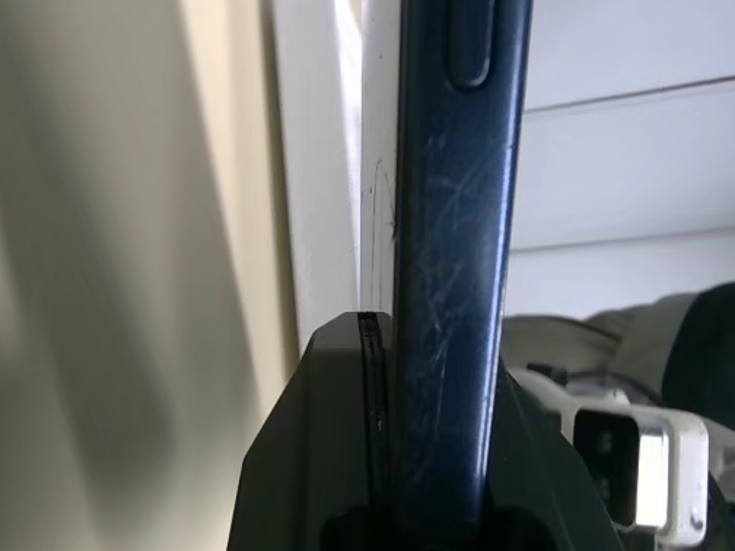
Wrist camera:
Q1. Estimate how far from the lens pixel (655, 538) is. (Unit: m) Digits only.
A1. 0.229

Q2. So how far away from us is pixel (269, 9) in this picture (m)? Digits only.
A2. 0.226

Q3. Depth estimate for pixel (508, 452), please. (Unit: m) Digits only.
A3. 0.066

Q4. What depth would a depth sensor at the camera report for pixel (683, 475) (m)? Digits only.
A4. 0.227

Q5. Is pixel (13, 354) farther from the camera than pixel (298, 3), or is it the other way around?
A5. pixel (298, 3)

